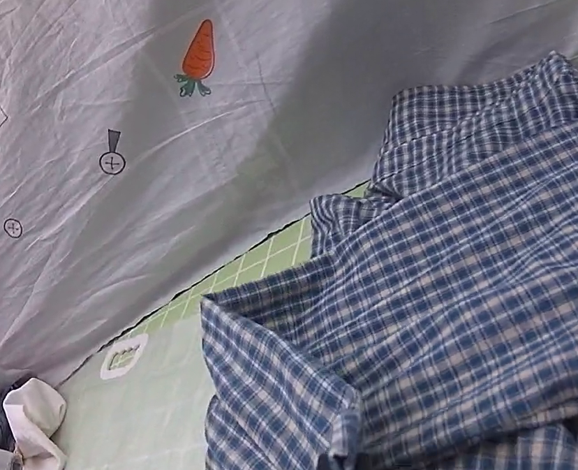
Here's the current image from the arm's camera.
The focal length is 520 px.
Depth of the spot at pixel 278,9 from the viewer? Reply in plain English.
The spot at pixel 278,9 is at a depth of 14.9 inches.
From where the camera stands, is the spot at pixel 492,218 or the spot at pixel 496,42 closer? Reply in plain English.
Comparing the spot at pixel 492,218 with the spot at pixel 496,42, the nearer to the camera is the spot at pixel 492,218.
Would you say the spot at pixel 484,129 is behind the spot at pixel 519,305, depth-wise, from the camera's view?
yes
camera distance: the spot at pixel 305,130 less than the spot at pixel 389,424?
no
Find the distance between the spot at pixel 492,218 and the spot at pixel 389,424. Reply in plain English.
The vector from the spot at pixel 492,218 to the spot at pixel 389,424 has a length of 5.3 inches.
